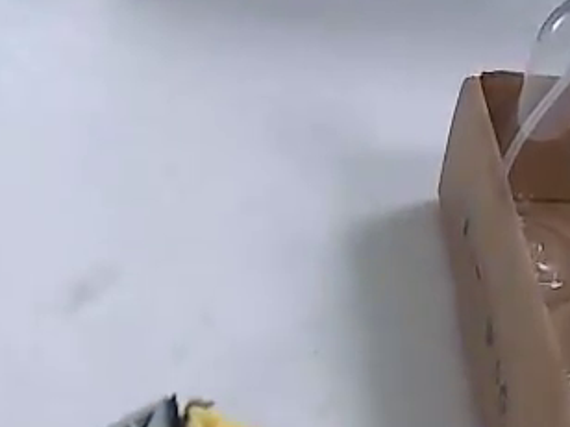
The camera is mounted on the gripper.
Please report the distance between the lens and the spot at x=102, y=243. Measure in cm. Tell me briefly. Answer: Looking through the camera, the spot at x=102, y=243 is about 35 cm away.
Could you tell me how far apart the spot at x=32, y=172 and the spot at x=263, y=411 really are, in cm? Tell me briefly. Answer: Going straight from the spot at x=32, y=172 to the spot at x=263, y=411 covers 17 cm.
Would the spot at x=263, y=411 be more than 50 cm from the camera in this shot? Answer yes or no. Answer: no
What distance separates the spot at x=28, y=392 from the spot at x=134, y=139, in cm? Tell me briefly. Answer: The distance from the spot at x=28, y=392 to the spot at x=134, y=139 is 15 cm.
